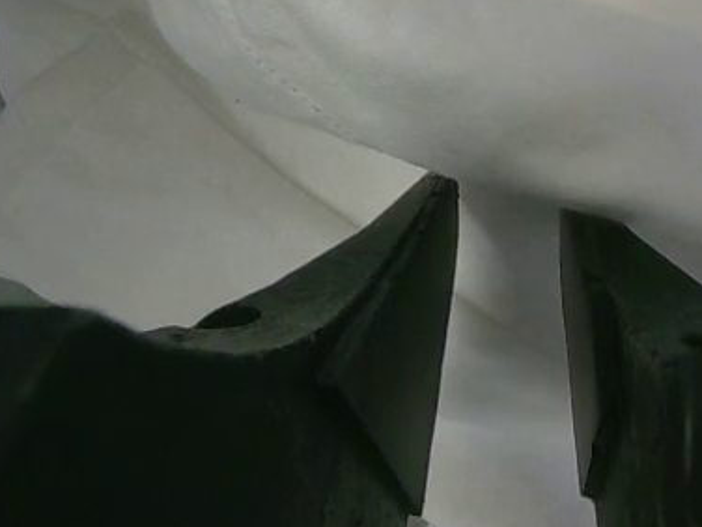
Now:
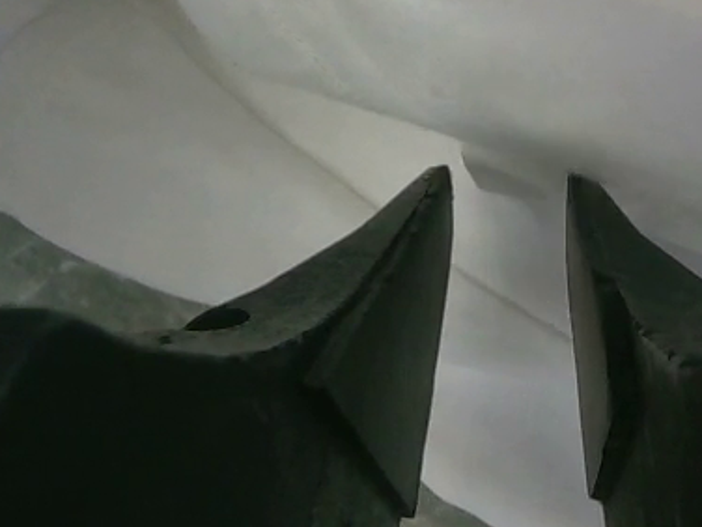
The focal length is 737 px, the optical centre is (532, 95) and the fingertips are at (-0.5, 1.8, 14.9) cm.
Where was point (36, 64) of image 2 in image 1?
[41, 123]
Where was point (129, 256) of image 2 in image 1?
[141, 319]
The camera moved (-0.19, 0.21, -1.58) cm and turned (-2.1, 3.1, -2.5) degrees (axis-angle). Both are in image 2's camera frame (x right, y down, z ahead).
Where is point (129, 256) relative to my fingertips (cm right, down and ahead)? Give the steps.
In image 1: (141, 319)
Lens distortion: small
Without the rotation = (141, 319) rotated by (2.1, -3.1, 2.5) degrees = (84, 278)
Parallax in x = 84 - 129 = -45 px
Pixels from centre = 84 - 532 = -448 px
Depth = (focal length · move right - pixels from centre · move ahead) / parallax = (737 · (-0.19) - (-448) · (-1.58)) / (-45) = (-140.03 - 707.84) / (-45) = -847.87 / (-45) = 18.8 cm
Right of the camera ≈ -10.4 cm
Down from the camera ≈ 4.2 cm
Offset = (right, down, depth) - fingertips = (-10.4, 4.2, 18.8) - (-0.5, 1.8, 14.9) = (-9.9, 2.4, 3.9) cm
Would closing now pinch that exact spot? no
